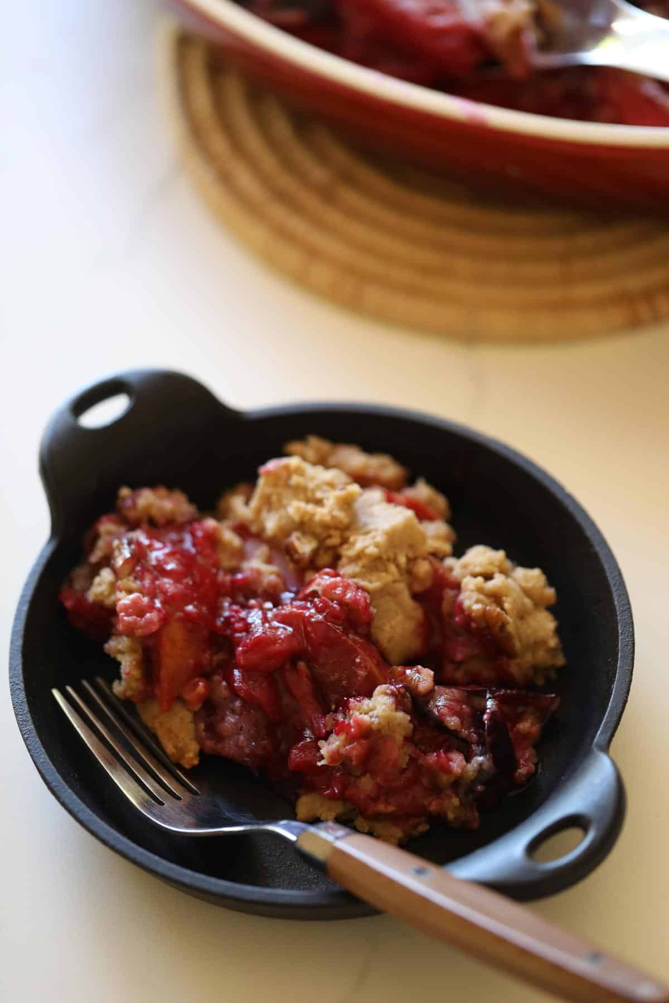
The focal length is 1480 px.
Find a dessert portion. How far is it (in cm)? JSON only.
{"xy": [325, 640], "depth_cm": 38.1}
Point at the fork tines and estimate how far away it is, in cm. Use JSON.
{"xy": [124, 747], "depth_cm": 38.6}
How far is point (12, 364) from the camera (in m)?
0.514
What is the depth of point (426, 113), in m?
0.475
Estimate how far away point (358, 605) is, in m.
0.387
